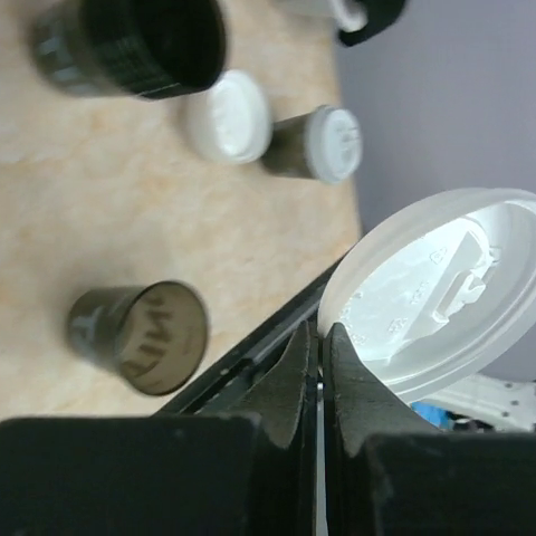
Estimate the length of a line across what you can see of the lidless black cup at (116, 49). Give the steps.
Actual size ≈ 14.2 cm
Opposite edges: (31, 49), (226, 49)
Apparent size = 226 − 31 = 195 px
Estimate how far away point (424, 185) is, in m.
0.820
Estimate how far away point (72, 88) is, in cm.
35.9
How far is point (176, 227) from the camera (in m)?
0.488
